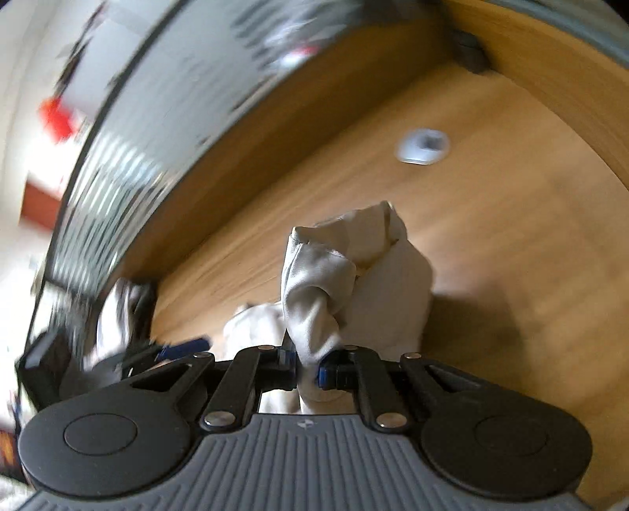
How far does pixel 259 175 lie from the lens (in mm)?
536

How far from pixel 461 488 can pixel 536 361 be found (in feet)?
0.657

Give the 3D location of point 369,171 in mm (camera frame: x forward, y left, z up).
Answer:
(387, -89, 127)

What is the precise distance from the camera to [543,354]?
0.160 m

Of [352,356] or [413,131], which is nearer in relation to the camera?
[352,356]

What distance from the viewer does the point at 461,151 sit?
0.288 meters

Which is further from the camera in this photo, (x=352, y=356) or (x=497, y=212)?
(x=497, y=212)

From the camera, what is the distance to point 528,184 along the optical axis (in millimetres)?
217

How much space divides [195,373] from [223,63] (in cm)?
50.2

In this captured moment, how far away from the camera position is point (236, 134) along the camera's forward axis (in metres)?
0.476

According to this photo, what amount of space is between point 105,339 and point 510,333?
35.28 inches

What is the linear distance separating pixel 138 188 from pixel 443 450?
711 mm

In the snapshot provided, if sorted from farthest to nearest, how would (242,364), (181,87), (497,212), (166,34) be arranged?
(181,87), (166,34), (497,212), (242,364)

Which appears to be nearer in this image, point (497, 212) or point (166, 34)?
point (497, 212)

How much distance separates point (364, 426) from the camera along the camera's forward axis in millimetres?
55

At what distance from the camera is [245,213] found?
58.0cm

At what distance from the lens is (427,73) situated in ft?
1.242

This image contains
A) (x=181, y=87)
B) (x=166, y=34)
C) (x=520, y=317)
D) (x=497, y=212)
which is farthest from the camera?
(x=181, y=87)

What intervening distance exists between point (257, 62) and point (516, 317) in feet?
1.633

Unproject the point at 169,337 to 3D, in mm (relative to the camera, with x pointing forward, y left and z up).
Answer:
(605, 310, -169)

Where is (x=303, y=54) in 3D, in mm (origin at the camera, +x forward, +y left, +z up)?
(389, 3, 338)

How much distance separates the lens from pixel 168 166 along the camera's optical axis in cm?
54.9

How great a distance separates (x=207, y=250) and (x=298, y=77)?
0.411m
